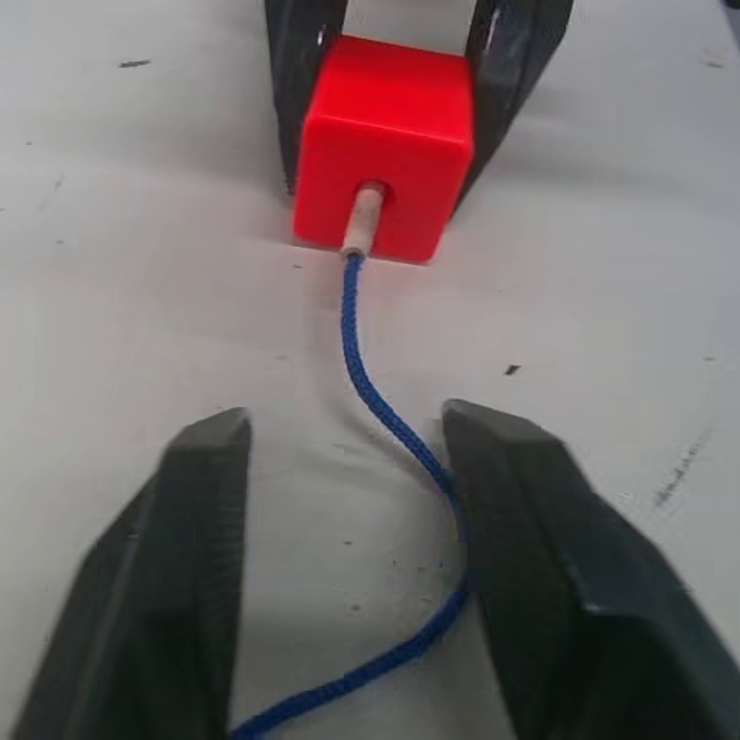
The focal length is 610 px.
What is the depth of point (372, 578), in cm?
8.9
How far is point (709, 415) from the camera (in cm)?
10.7
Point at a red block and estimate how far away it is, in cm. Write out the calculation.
Location: (389, 119)
Opposite edges: (302, 134), (467, 165)
Size in pixels = sqrt((467 - 302)**2 + (165 - 134)**2) = 168 px
Actual size ~ 2.8 cm
Depth = focal length * actual size / size in pixels = 610 * 2.8 / 168 = 10.2 cm
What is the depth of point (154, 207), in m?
0.125
